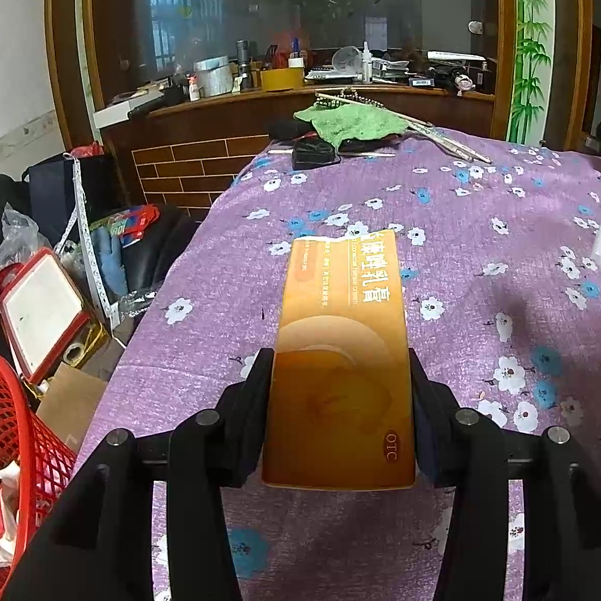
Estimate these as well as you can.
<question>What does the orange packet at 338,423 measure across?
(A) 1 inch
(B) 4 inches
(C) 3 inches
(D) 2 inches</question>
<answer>D</answer>
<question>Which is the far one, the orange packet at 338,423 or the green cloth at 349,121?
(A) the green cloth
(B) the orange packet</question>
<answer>A</answer>
